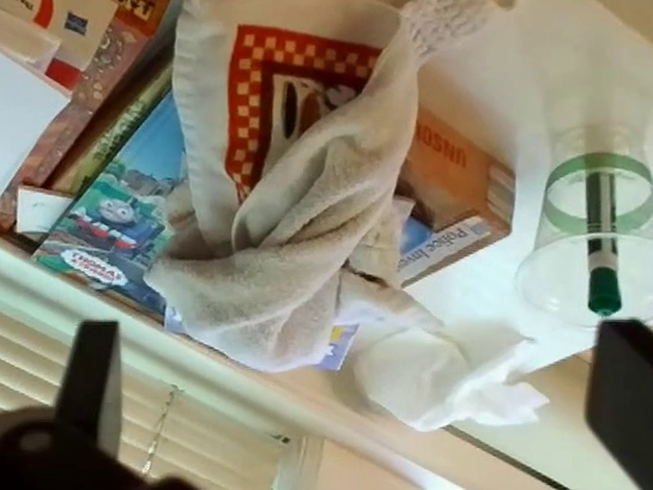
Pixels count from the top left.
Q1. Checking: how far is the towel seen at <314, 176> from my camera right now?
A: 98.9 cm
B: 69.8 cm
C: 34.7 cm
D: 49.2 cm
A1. D

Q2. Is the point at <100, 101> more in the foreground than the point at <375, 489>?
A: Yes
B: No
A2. A

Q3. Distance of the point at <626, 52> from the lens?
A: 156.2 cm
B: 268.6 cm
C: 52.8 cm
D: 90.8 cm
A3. C

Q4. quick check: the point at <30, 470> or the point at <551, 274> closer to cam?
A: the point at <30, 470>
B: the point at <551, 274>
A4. A

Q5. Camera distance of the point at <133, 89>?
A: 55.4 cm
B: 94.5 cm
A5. A

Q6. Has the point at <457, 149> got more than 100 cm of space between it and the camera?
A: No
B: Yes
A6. A

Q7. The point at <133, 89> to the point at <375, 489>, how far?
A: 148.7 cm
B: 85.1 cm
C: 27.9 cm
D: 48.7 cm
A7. D

